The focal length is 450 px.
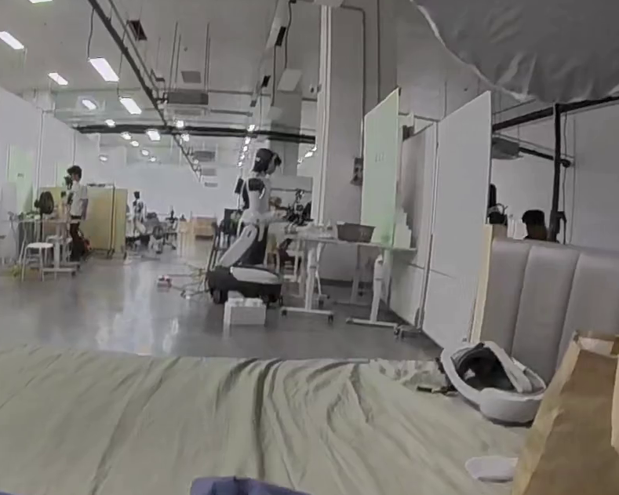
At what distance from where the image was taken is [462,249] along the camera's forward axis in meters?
3.012

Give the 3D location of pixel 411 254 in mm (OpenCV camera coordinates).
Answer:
(929, 46, 4048)

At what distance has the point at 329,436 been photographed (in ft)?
2.193

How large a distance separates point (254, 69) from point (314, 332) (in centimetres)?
568.2

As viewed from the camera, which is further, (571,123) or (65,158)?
(571,123)

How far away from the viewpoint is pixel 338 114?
20.200ft

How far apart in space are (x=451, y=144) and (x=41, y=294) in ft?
13.533

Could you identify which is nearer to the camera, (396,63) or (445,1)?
(445,1)

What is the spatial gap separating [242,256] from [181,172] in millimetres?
3370

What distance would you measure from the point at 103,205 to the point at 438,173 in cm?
518.0

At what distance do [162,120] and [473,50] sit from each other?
683.1 cm

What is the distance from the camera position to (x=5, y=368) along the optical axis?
2.436 feet

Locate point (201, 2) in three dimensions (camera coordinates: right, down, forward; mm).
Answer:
(-1522, -4054, 6552)

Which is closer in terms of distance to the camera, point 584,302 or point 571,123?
point 584,302

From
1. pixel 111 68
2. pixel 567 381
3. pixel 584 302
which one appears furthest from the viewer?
pixel 111 68

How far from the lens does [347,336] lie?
11.545 ft

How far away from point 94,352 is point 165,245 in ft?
19.816

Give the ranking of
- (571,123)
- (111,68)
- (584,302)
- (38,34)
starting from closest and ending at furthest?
1. (584,302)
2. (38,34)
3. (111,68)
4. (571,123)

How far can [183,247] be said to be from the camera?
6.723 m

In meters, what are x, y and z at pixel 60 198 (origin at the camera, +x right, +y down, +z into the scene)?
(-3.737, -0.863, 6.087)

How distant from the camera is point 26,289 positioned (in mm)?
4222

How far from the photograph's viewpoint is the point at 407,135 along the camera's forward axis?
14.470 ft

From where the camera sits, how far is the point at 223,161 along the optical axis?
289.42 inches
